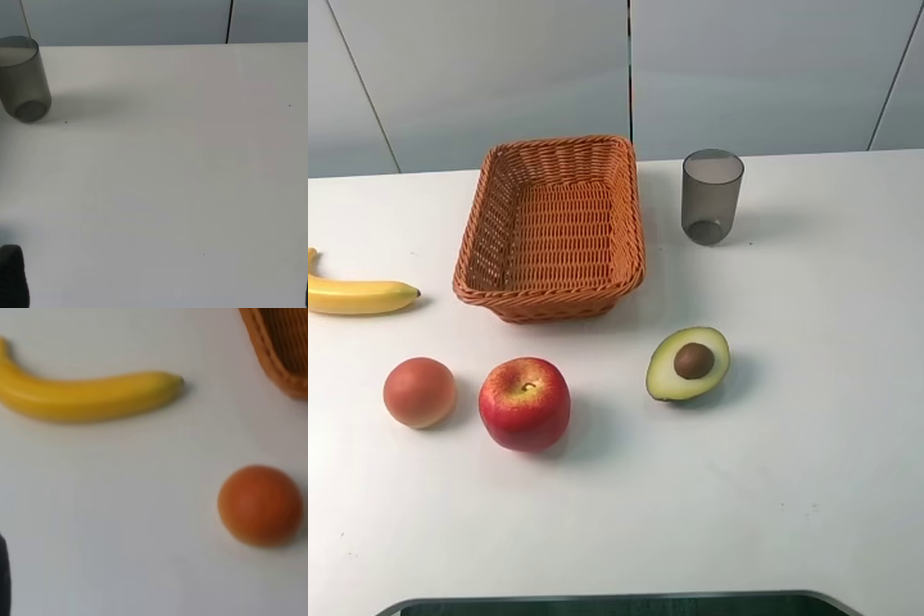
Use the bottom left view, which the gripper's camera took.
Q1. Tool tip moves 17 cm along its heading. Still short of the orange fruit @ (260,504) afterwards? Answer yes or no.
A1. Yes.

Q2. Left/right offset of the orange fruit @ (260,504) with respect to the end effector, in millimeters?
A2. Right 80 mm.

